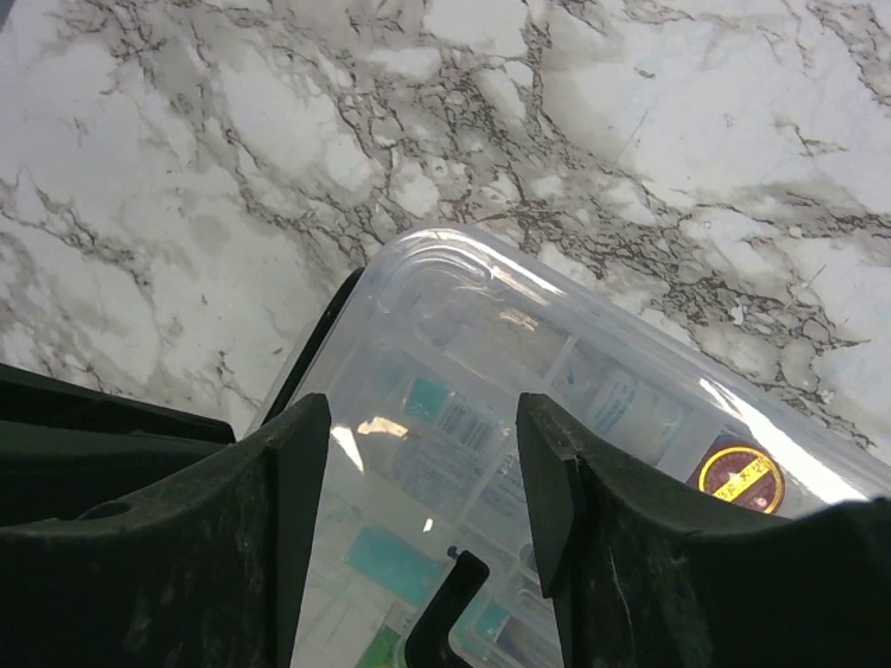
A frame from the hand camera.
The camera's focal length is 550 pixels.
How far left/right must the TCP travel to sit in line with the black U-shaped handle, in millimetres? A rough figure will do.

right by 2

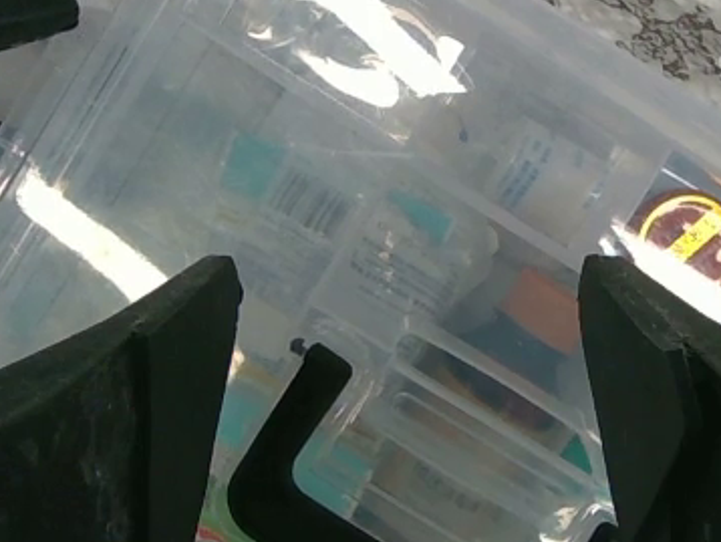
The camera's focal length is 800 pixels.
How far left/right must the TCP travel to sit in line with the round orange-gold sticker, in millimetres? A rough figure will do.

right by 57

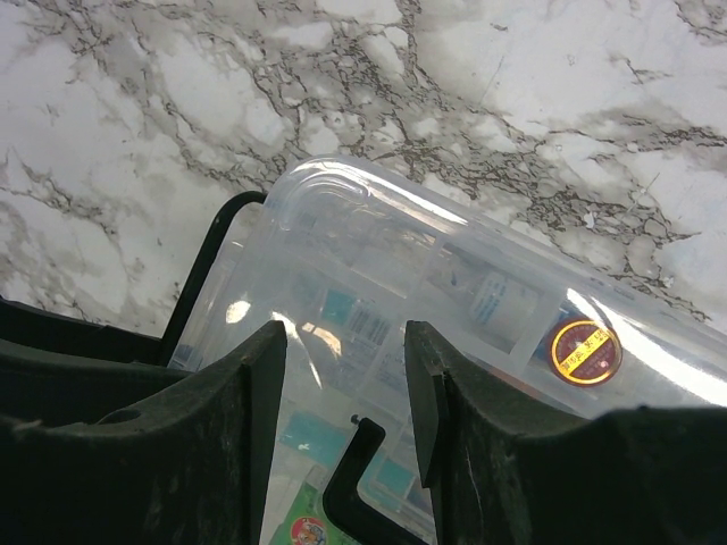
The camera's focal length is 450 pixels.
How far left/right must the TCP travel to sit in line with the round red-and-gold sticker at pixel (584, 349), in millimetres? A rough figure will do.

right by 77

